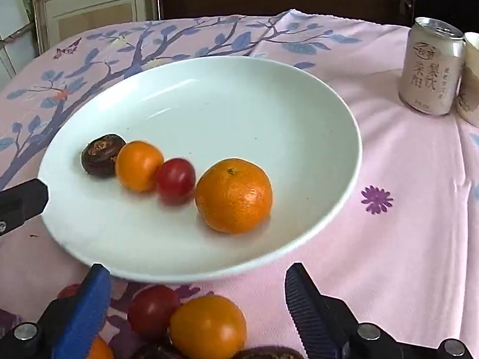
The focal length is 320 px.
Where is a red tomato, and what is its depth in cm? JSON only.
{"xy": [175, 177], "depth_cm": 21.5}
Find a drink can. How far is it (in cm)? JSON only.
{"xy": [433, 60], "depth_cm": 21.8}
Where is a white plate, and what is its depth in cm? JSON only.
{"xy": [207, 111], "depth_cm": 30.3}
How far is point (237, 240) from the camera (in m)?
0.198
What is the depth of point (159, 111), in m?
0.315
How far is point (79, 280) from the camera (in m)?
0.204
